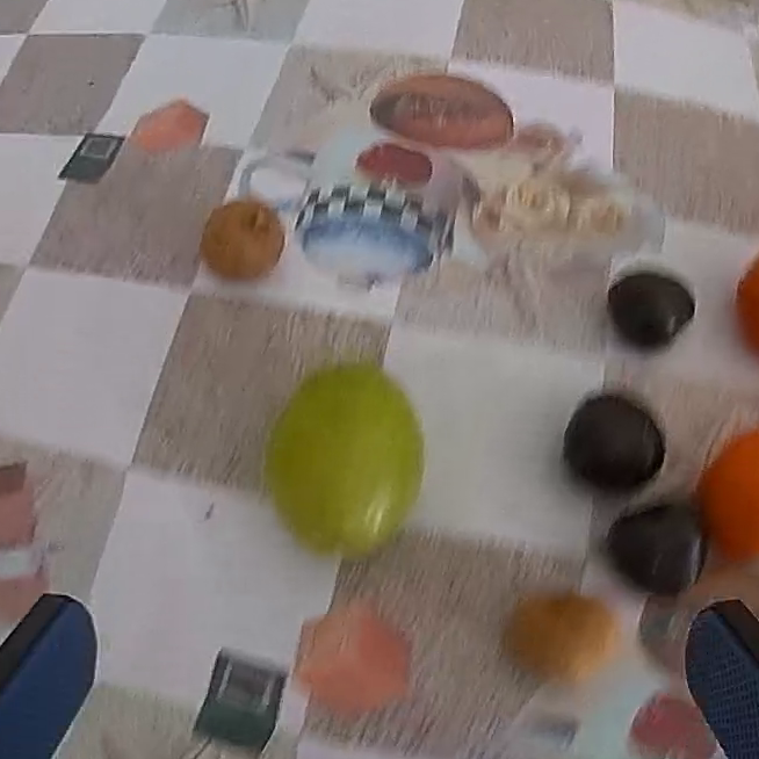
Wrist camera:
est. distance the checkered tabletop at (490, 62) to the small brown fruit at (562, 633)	217 millimetres.
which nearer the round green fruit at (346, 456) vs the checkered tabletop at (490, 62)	The round green fruit.
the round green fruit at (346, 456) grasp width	39 millimetres.
